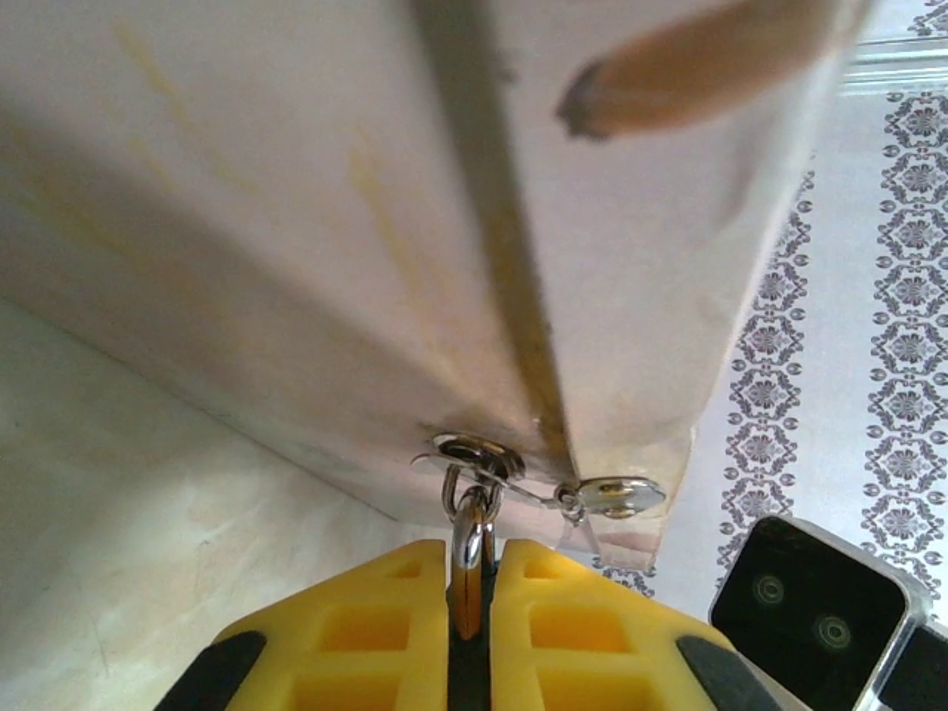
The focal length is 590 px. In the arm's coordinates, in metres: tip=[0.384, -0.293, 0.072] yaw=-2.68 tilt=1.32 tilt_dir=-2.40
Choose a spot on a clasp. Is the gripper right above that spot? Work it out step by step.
Clasp: pixel (477, 452)
Spot straight below the gripper: (188, 528)
Offset right in the picture ≈ 0.006 m
Offset up in the picture ≈ 0.018 m
Picture right, in the arm's axes = (cos(yaw), sin(yaw)) = (cos(-2.68), sin(-2.68)) = (-0.895, -0.445)
Picture up, in the arm's axes = (-sin(yaw), cos(yaw)) = (0.445, -0.895)
Move = offset right × picture right + offset up × picture up = 0.006 × (-0.895, -0.445) + 0.018 × (0.445, -0.895) = (0.003, -0.019) m
Target = tip + move = (0.384, -0.293) + (0.003, -0.019) = (0.387, -0.312) m
Distance to move = √(0.003² + (-0.019)²) = 0.019 m
Lined up (within 0.02 m)? 0.019 < 0.02, so yes
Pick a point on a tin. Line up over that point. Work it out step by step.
Tin: pixel (296, 222)
Spot straight below the gripper: (188, 528)
Offset right in the picture ≈ -0.031 m (measured in the arm's xy plane; from this camera angle, the point appears right of the landing spot)
Offset up in the picture ≈ 0.054 m
Picture right, in the arm's axes = (cos(yaw), sin(yaw)) = (cos(-2.68), sin(-2.68)) = (-0.895, -0.445)
Picture up, in the arm's axes = (-sin(yaw), cos(yaw)) = (0.445, -0.895)
Move = offset right × picture right + offset up × picture up = -0.031 × (-0.895, -0.445) + 0.054 × (0.445, -0.895) = (0.052, -0.035) m
Target = tip + move = (0.384, -0.293) + (0.052, -0.035) = (0.436, -0.328) m
Distance to move = √(0.052² + (-0.035)²) = 0.063 m
Already lined up (within 0.02 m)? 0.063 ≥ 0.02, so no
